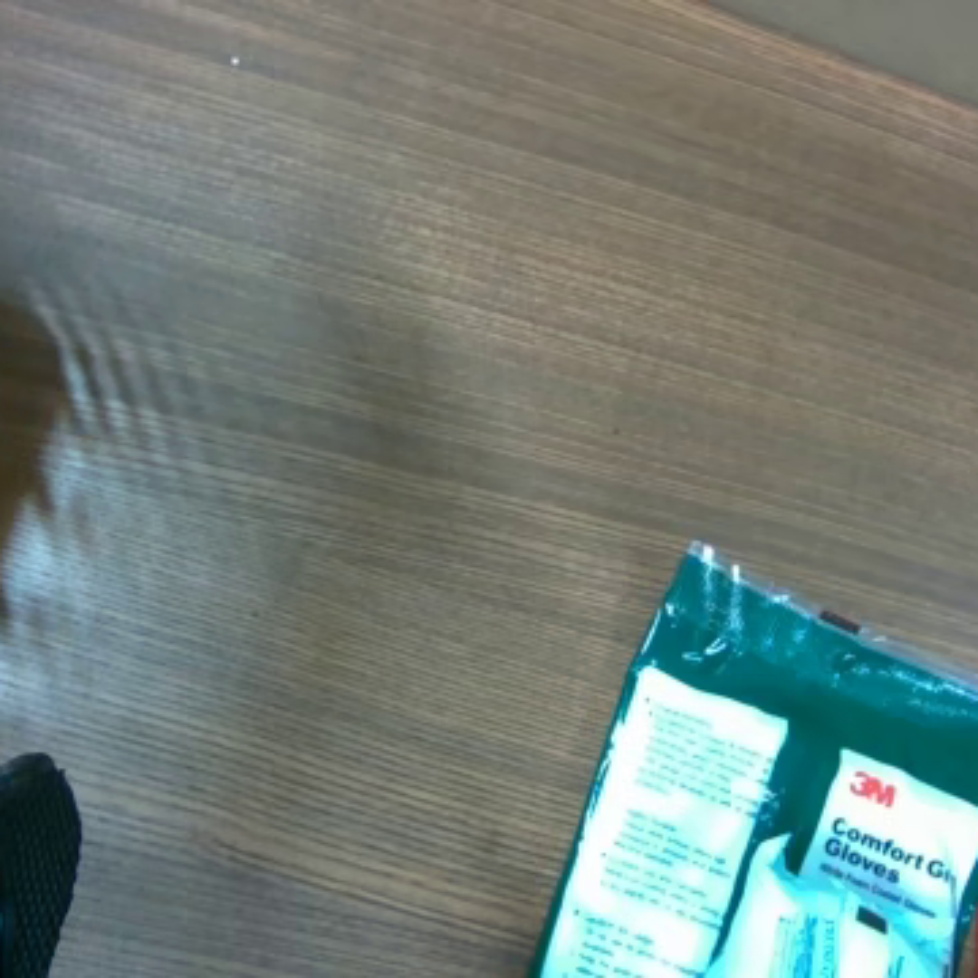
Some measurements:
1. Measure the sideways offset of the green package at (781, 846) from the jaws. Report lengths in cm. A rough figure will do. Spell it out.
Eight centimetres to the right.
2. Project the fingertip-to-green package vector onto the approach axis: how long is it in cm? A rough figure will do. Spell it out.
Thirteen centimetres.
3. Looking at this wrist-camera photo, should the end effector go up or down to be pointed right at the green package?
Down.
